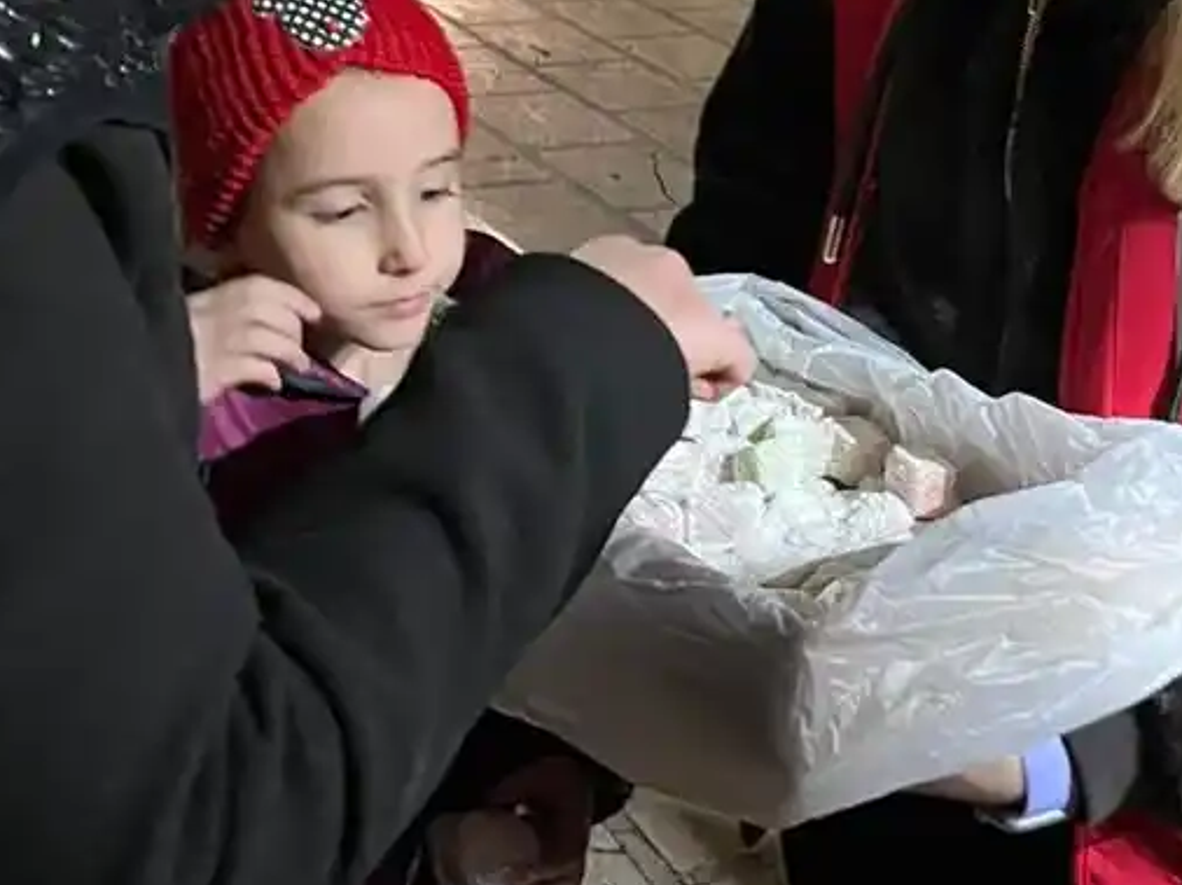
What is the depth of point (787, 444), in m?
1.557
